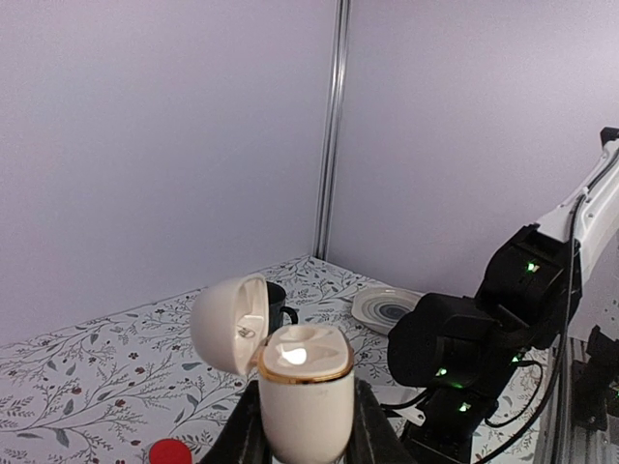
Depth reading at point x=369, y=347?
I'd say 556 millimeters.
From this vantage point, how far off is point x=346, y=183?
Maybe 923 millimeters.
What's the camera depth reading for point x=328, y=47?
It's about 830 millimeters away.
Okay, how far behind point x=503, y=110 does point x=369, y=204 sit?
It's 269 millimeters farther away.
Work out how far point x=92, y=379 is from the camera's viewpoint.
382 millimeters, roughly.
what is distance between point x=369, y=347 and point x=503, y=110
About 579 millimeters apart.
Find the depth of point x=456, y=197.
About 725 millimeters.
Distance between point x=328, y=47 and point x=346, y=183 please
Somewhere around 393 millimeters.
